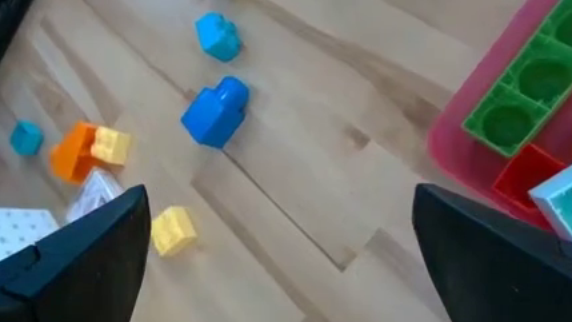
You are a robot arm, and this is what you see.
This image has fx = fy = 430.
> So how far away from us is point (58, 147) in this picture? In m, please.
0.451 m.
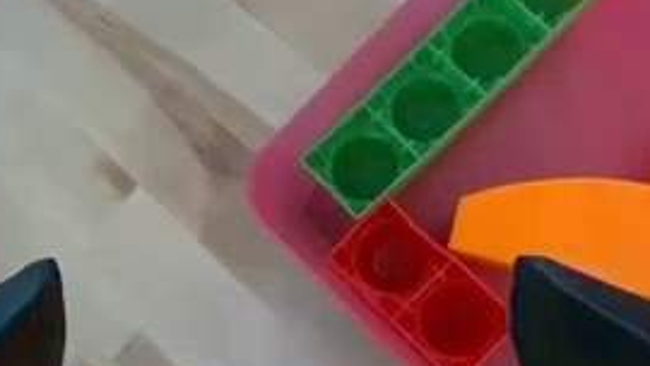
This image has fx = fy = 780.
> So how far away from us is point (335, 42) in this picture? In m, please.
0.335 m.
